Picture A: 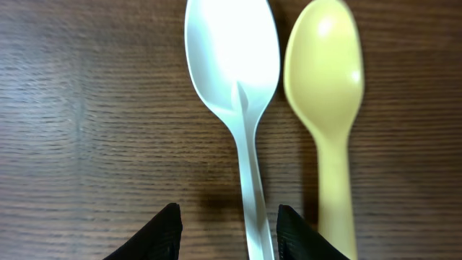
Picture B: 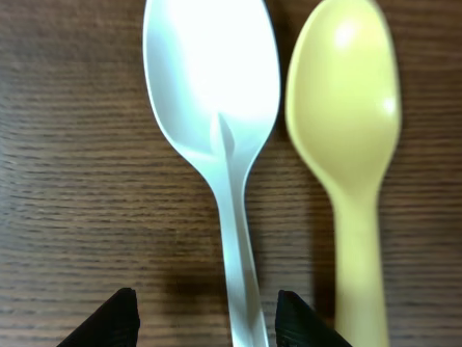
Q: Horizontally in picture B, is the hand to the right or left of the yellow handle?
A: left
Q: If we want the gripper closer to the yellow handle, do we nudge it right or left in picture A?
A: right
